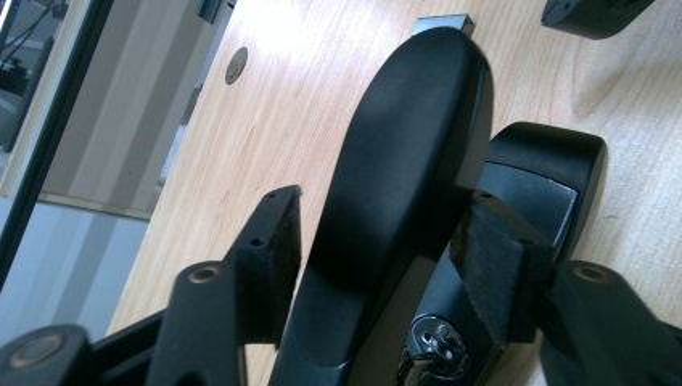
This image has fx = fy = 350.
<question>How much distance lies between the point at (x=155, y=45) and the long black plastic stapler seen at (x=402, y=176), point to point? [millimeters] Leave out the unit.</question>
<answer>1460</answer>
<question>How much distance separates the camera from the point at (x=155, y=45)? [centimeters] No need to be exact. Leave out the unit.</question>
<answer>126</answer>
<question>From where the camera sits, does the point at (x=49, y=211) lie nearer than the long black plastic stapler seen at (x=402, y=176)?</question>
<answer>nope</answer>
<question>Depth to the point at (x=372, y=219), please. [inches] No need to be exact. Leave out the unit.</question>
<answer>3</answer>
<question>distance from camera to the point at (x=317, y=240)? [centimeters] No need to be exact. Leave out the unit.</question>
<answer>8</answer>
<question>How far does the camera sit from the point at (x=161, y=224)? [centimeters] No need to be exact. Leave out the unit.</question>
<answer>46</answer>
